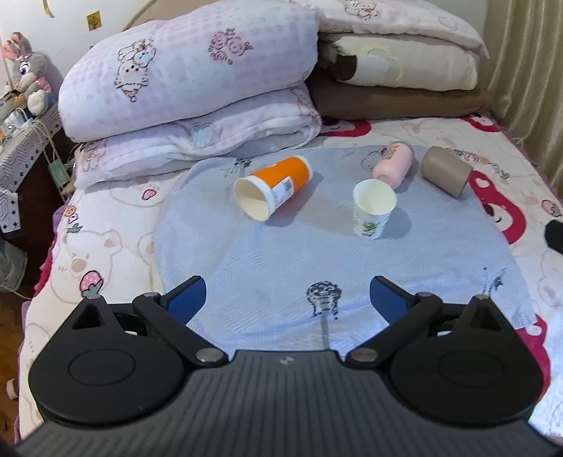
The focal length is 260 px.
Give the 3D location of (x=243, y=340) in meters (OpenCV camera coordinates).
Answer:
(-0.052, 0.154, 0.339)

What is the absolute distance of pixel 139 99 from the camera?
438 millimetres

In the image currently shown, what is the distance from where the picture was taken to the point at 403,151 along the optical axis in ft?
1.554

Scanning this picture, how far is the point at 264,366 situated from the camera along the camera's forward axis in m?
0.059

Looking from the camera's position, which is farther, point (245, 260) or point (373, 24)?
point (373, 24)

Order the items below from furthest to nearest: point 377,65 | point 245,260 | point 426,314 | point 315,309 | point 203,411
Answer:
point 377,65 → point 245,260 → point 315,309 → point 426,314 → point 203,411

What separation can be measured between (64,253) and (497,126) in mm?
1355

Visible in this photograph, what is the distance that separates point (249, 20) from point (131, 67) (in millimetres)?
259

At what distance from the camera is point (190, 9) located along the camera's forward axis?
671 millimetres

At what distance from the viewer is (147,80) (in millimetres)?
420

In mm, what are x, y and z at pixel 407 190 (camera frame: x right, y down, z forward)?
(255, -75, 486)

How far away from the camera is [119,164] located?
1.699 feet

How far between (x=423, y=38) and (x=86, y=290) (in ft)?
3.375

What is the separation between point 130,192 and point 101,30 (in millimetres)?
872

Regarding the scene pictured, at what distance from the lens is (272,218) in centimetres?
47.0

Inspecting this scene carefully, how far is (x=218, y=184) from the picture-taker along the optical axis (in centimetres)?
54.1

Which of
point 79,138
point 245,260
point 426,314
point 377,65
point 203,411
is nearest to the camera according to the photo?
point 203,411

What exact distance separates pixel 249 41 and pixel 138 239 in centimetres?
44.8

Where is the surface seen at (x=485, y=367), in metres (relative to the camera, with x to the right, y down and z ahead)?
(0.053, 0.037, 0.045)

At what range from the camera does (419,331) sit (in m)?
0.073

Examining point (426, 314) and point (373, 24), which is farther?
point (373, 24)

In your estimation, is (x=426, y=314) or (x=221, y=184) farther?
(x=221, y=184)

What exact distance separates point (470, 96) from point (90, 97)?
3.487ft
